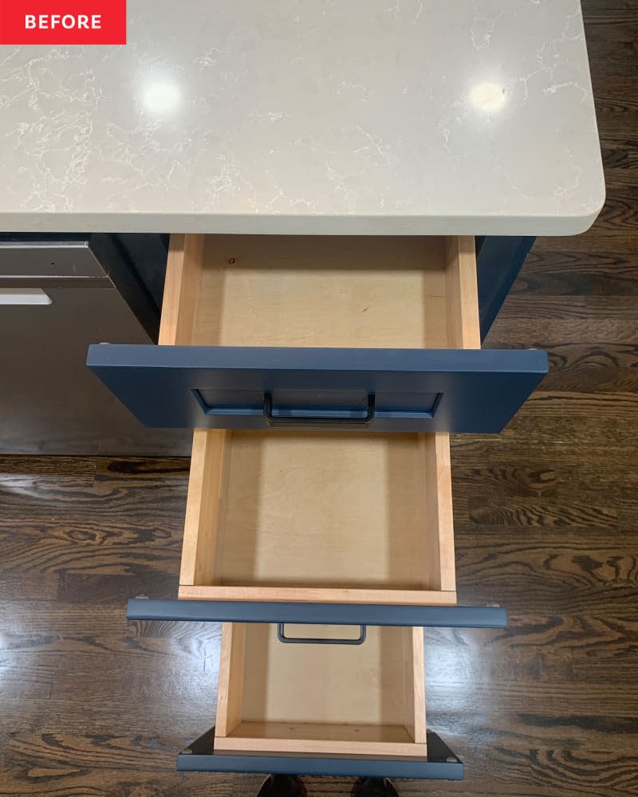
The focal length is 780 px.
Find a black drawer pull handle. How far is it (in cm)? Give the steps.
Location: (319, 418)
Endpoints: (264, 414), (373, 417)
Apparent size = sqrt((373 - 264)^2 + (417 - 414)^2) = 109 px
Actual size ≈ 11.0 cm
Depth = focal length * actual size / apparent size = 780 * 11.0 / 109 = 78.7 cm
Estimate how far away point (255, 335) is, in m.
0.899
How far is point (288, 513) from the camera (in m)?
0.922
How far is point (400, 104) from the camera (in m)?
0.721
